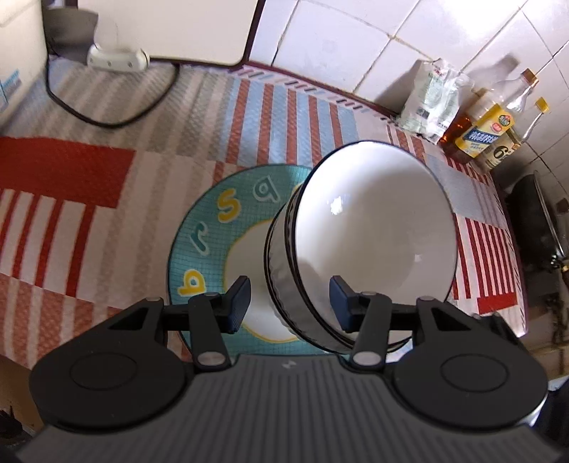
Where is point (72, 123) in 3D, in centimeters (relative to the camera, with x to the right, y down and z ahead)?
(-25.1, -11.2, 22.0)

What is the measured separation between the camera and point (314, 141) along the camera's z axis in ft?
1.065

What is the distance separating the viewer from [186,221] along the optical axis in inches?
7.14

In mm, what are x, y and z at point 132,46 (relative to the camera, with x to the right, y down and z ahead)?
(-214, -241, 263)

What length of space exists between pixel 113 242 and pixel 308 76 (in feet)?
1.215

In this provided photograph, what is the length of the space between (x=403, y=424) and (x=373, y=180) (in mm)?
135

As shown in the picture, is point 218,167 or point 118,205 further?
point 218,167

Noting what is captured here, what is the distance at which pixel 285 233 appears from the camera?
120mm

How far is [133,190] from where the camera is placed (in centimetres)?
22.3

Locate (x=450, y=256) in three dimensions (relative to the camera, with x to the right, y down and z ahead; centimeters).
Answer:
(10.6, 2.4, 14.7)

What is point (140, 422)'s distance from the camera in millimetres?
36

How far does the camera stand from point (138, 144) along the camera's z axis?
0.243 meters

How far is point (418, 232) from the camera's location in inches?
6.30

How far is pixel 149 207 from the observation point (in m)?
0.223

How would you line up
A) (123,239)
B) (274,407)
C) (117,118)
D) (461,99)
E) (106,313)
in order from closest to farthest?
(274,407) → (106,313) → (123,239) → (117,118) → (461,99)

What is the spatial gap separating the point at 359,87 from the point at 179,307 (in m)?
0.440

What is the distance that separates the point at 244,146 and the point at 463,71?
402 millimetres

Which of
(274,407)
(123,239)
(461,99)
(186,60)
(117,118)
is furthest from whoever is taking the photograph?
(461,99)

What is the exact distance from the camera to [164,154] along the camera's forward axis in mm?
249

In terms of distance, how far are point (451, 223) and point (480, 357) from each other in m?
0.116

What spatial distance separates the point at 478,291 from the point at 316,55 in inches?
17.68

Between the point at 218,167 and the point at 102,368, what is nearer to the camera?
the point at 102,368

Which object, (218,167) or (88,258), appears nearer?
(88,258)
